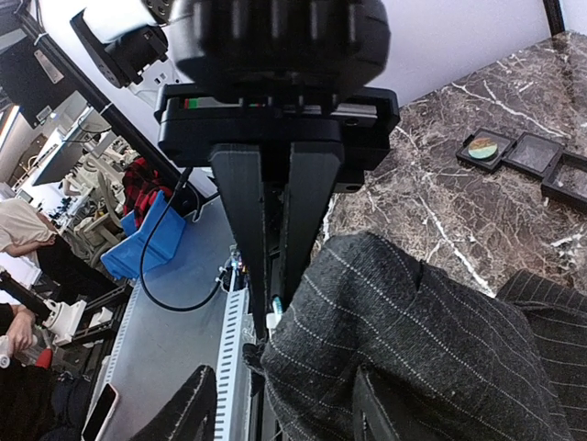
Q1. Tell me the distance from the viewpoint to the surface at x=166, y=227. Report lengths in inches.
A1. 29.1

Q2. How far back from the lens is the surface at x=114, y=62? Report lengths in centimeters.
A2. 32.4

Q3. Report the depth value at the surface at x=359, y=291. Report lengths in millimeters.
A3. 86

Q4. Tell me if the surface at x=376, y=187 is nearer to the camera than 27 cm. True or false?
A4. False.

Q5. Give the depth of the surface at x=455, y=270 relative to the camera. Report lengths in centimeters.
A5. 31.1

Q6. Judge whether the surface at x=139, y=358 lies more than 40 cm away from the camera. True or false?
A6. True.

